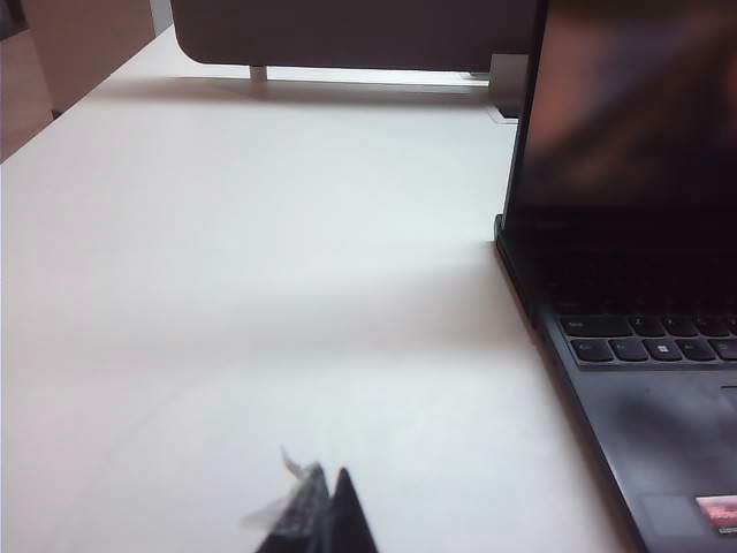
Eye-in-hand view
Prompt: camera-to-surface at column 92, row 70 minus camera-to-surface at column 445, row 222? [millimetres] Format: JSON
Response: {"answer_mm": 1261}

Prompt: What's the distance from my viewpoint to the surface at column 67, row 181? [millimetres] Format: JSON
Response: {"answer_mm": 470}

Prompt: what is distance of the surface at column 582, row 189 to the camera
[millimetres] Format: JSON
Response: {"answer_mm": 369}

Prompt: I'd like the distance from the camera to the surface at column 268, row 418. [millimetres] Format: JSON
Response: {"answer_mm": 263}

